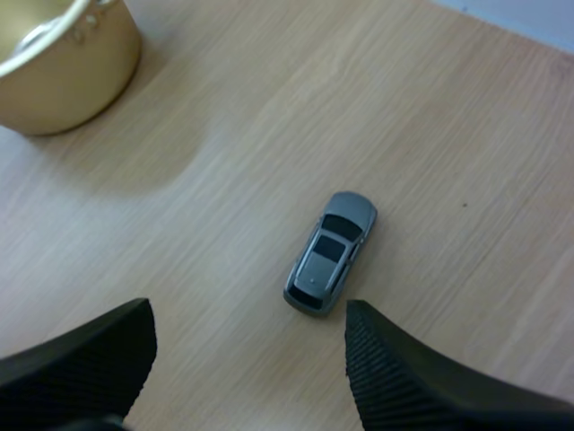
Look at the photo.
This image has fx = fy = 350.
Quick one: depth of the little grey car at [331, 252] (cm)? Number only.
17.1
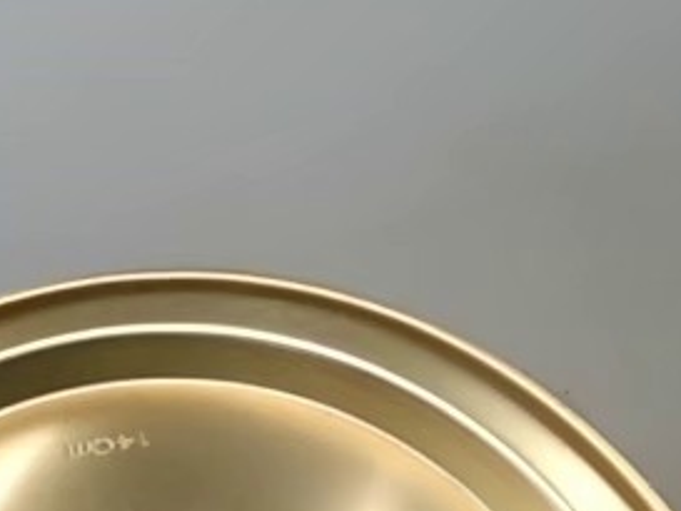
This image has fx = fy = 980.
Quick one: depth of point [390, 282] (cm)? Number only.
59.1
